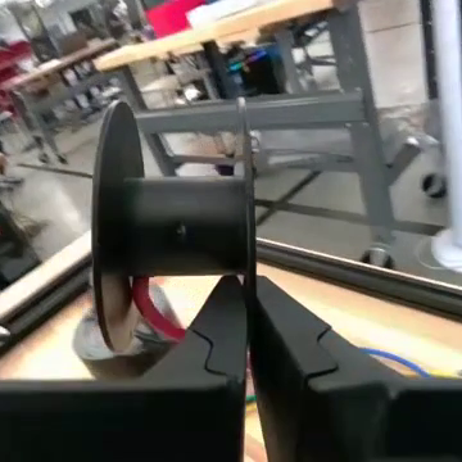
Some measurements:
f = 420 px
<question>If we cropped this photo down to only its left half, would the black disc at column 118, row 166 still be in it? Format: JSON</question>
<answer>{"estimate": "yes"}</answer>
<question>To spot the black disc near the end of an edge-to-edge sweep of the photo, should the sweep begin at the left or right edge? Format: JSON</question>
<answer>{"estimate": "right"}</answer>
